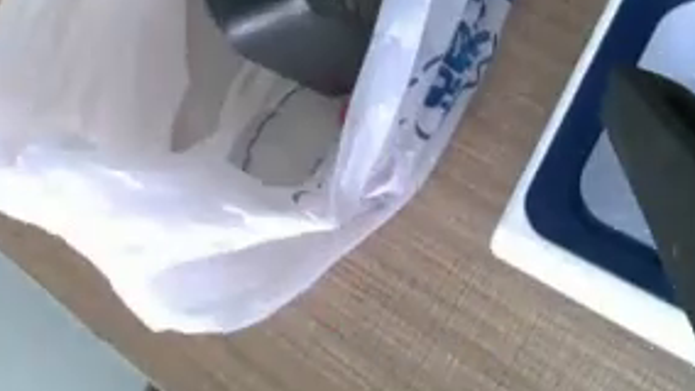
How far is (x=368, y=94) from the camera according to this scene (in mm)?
253

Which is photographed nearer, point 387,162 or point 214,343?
point 387,162

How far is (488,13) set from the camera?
0.278 metres

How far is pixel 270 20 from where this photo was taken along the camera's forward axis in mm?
241

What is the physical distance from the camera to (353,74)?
0.946ft

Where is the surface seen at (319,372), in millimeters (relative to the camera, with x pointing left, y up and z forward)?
(13, -70, 324)

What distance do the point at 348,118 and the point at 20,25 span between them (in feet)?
0.495

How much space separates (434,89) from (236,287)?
10.0 centimetres

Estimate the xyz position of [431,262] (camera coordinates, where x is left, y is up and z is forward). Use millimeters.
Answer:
(-31, -25, 314)

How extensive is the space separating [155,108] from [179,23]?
0.041m

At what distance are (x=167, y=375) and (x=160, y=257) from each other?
0.080 m

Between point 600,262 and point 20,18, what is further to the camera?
point 20,18

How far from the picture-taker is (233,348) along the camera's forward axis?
33.7 cm

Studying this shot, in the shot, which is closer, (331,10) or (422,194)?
(331,10)

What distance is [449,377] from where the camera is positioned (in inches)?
12.11

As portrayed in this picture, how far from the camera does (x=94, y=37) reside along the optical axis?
1.065 ft

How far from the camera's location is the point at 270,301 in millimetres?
289

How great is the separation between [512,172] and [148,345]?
0.173m

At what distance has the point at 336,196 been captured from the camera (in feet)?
0.828

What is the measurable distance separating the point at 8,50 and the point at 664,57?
0.234 metres

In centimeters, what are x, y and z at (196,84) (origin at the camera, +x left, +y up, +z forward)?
(6.8, 5.1, 35.2)
